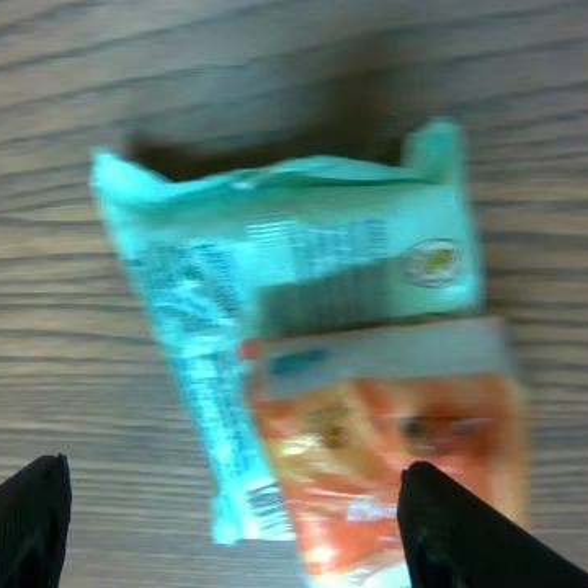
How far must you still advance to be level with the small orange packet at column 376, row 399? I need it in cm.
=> 1.1 cm
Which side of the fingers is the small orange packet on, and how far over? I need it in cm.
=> right by 2.6 cm
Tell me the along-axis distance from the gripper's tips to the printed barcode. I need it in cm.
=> 4.0 cm
